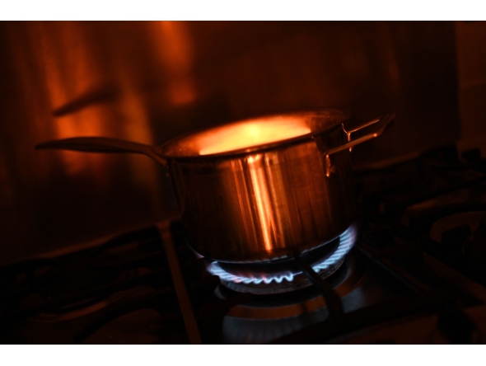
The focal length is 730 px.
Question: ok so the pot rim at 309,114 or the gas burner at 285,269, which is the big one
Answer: The pot rim.

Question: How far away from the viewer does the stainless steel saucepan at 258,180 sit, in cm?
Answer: 68.6 centimetres.

